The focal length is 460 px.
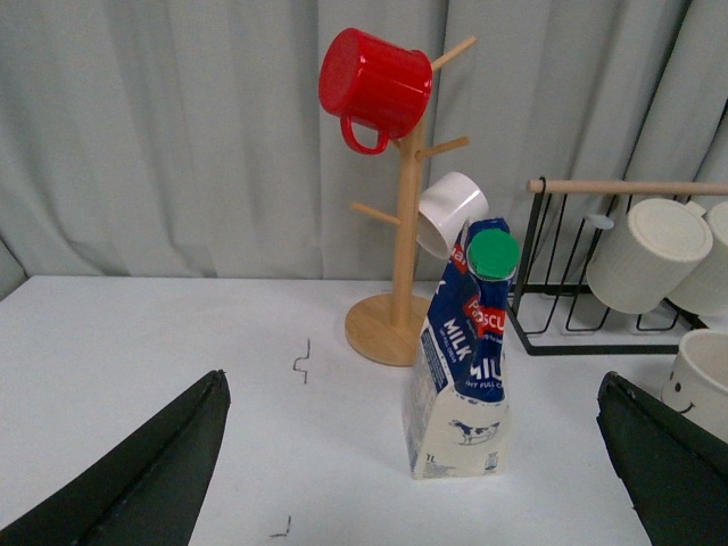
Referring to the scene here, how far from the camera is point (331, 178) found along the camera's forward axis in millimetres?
516

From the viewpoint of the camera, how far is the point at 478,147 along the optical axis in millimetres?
499

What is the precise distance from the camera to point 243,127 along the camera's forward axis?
1.609ft

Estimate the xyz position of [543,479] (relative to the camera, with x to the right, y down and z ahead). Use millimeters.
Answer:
(147, 164, 371)

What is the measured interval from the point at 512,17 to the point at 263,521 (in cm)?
49.1

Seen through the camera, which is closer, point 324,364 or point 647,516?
point 647,516

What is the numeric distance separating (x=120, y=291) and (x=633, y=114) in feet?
2.165

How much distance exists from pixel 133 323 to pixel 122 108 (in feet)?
0.794

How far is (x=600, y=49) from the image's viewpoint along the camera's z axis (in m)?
0.464

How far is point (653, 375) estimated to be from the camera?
481mm

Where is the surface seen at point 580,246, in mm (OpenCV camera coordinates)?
(278, -43, 580)

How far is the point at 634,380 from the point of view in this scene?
18.66 inches

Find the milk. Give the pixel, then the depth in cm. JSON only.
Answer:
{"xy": [464, 355], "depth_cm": 31.6}

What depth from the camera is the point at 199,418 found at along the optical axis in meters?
0.085

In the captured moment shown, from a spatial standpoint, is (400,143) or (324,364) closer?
(400,143)

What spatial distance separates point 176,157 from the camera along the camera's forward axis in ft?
1.702

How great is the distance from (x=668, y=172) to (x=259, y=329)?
514 mm

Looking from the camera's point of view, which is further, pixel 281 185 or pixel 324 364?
pixel 281 185
